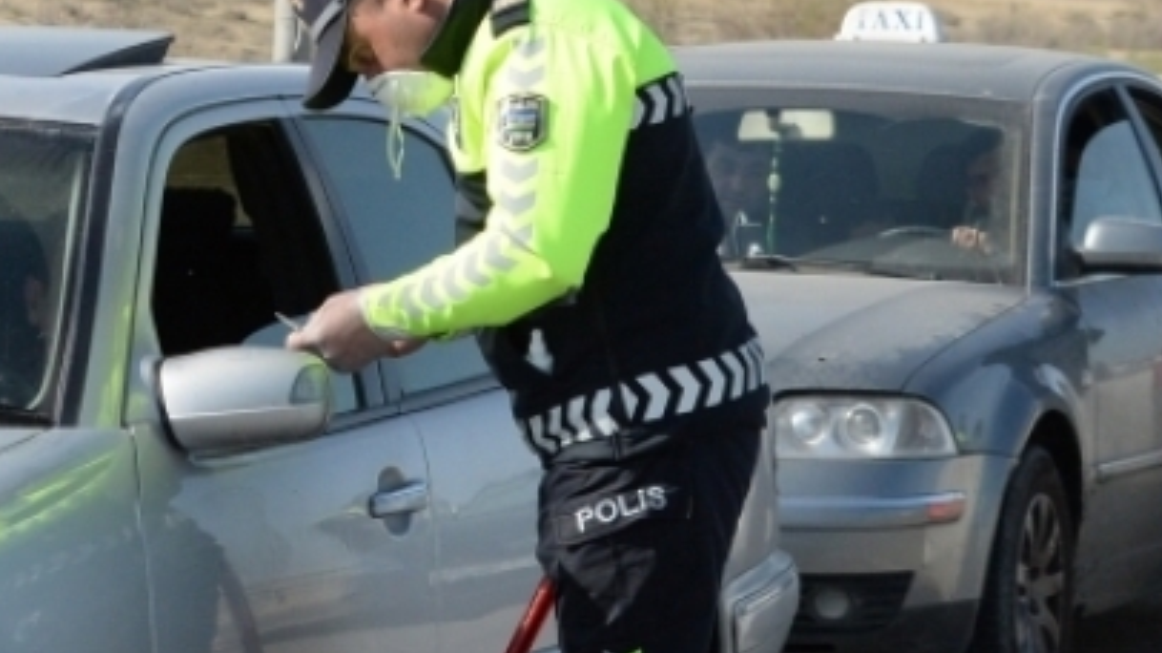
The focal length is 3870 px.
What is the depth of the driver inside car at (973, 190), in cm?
1007.0
